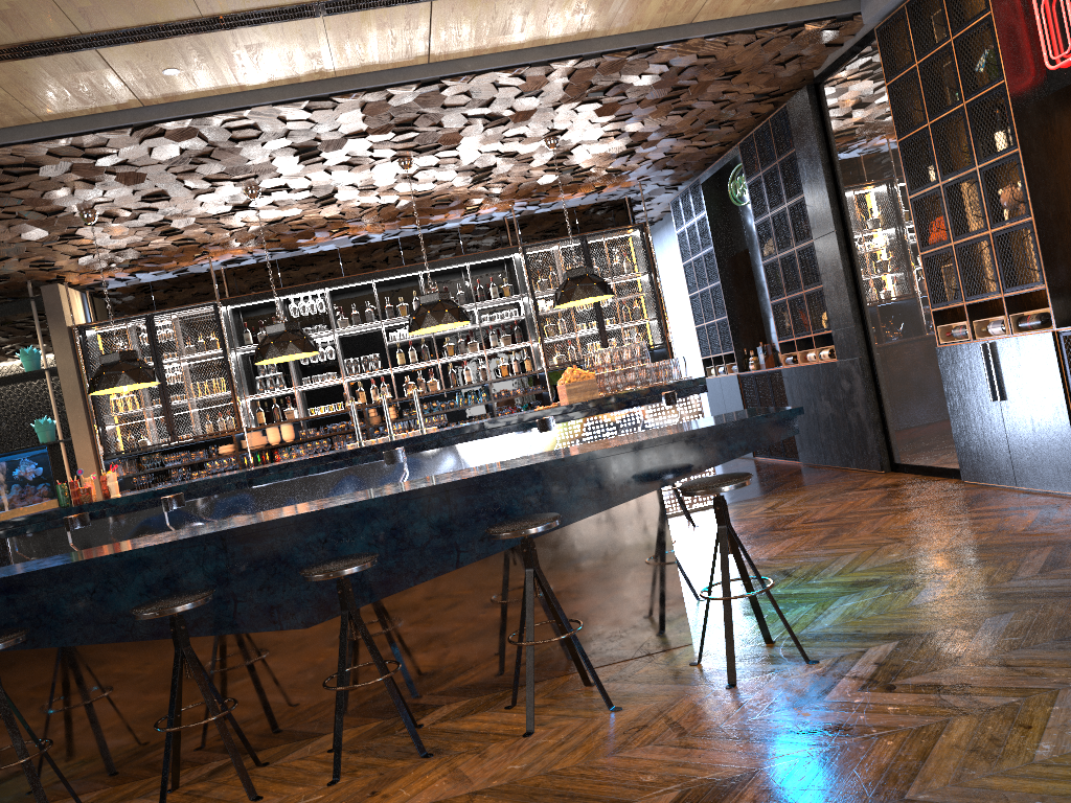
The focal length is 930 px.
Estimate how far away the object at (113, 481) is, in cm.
777.2
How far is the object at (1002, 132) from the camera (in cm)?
606.6
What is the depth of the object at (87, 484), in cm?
795.0
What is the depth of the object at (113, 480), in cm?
789.1
